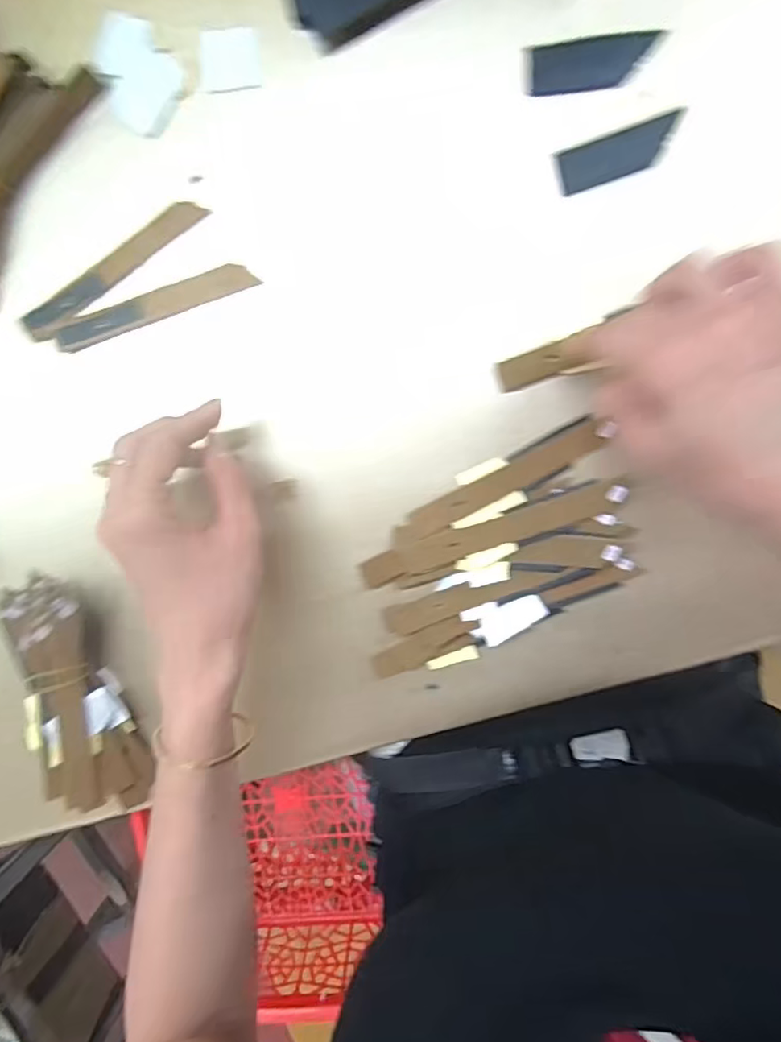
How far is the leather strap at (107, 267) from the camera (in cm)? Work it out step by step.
Edge pixels: (27, 336), (201, 206)
Physical span ≈ 12.3 cm
Apparent span = sqrt((201 - 27)^2 + (336 - 206)^2) = 217 px
Focal length ≈ 580 px
Distance = focal length * physical span / apparent span = 580 * 12.3 / 217 = 32.9 cm
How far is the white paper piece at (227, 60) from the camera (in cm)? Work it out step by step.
Edge pixels: (231, 27), (231, 92)
Physical span ≈ 3.4 cm
Apparent span = 92 - 27 = 65 px
Distance = focal length * physical span / apparent span = 580 * 3.4 / 65 = 30.3 cm
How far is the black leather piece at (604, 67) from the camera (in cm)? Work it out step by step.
Edge pixels: (525, 52), (664, 34)
Physical span ≈ 7.1 cm
Apparent span = sqrt((664 - 525)^2 + (52 - 34)^2) = 140 px
Distance = focal length * physical span / apparent span = 580 * 7.1 / 140 = 29.4 cm
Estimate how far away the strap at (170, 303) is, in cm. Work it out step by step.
Edge pixels: (55, 343), (250, 272)
Physical span ≈ 11.9 cm
Apparent span = sqrt((250 - 55)^2 + (343 - 272)^2) = 208 px
Distance = focal length * physical span / apparent span = 580 * 11.9 / 208 = 33.2 cm
